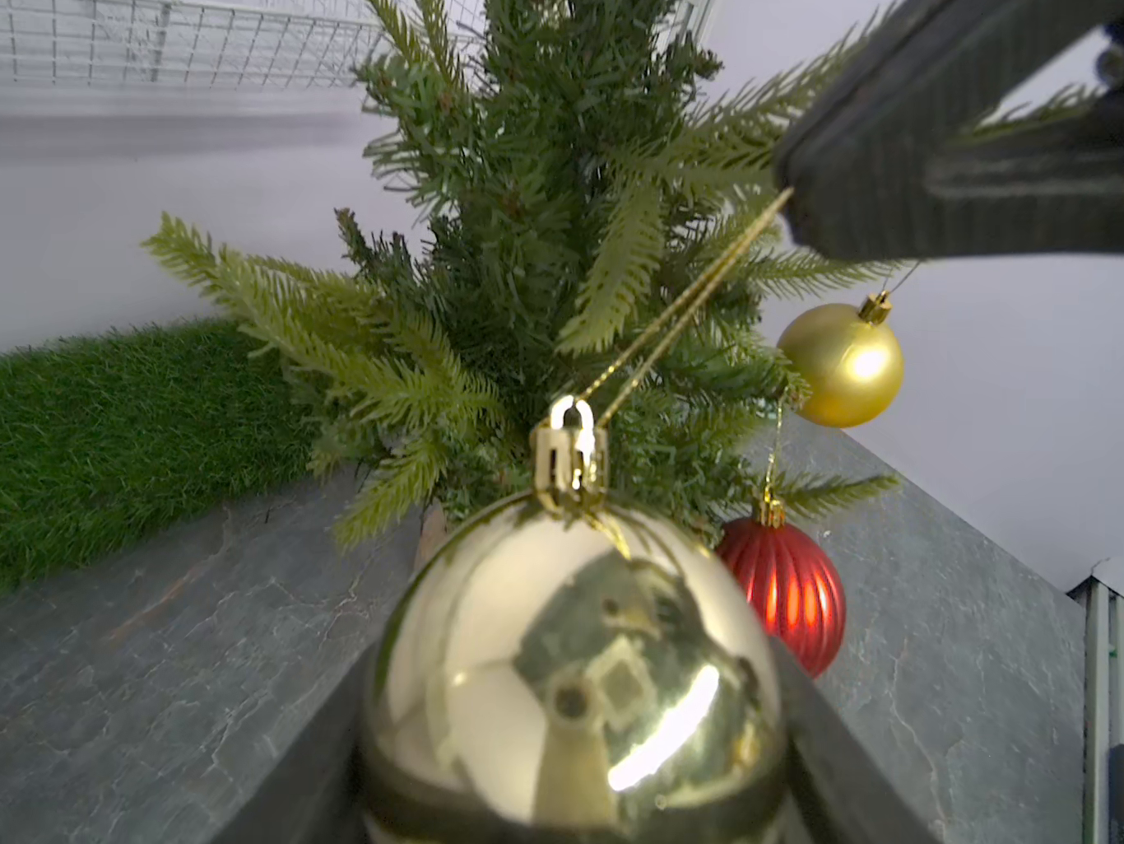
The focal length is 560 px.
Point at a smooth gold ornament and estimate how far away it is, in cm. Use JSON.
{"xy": [571, 713], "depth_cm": 6.1}
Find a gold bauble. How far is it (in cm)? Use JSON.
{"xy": [840, 342], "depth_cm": 25.7}
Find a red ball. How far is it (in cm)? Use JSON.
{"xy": [785, 573], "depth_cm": 18.5}
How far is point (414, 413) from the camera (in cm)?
20.9
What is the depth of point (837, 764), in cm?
6.7
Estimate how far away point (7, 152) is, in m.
0.36
